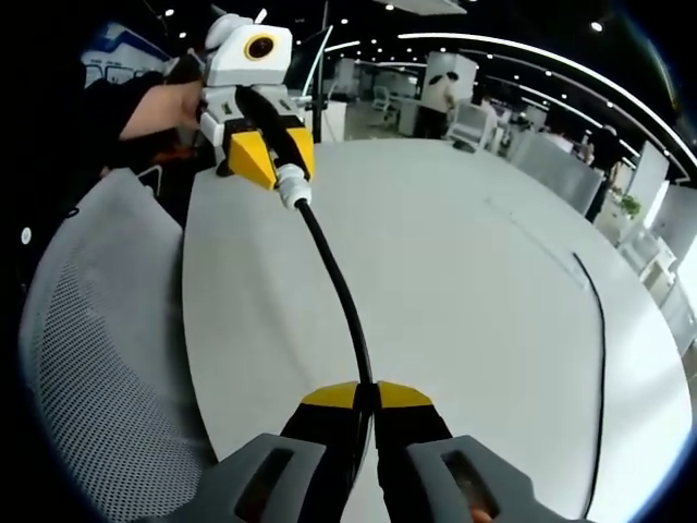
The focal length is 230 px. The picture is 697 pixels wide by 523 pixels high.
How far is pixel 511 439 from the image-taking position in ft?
0.439

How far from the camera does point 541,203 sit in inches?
21.10

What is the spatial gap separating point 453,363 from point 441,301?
0.244 ft

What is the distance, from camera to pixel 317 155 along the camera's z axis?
1.757 feet

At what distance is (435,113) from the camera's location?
103.58 inches

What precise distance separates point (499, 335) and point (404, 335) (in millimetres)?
113

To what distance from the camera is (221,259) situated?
10.23 inches

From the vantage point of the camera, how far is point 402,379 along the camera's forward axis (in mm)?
181

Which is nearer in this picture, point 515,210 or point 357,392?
point 357,392

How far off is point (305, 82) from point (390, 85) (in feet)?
16.338

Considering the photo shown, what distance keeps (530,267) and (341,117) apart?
1.895m

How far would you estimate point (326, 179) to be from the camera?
43.3cm

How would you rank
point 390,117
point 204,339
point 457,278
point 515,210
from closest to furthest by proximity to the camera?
1. point 204,339
2. point 457,278
3. point 515,210
4. point 390,117

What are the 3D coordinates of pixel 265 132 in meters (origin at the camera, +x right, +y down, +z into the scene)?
(-0.079, -0.119, 0.160)

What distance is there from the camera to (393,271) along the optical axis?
27.0 centimetres

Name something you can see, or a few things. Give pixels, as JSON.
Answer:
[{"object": "cable", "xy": [338, 283]}]

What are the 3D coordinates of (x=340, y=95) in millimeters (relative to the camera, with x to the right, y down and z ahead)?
(-385, -3864, 3997)

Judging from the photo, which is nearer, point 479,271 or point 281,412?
point 281,412
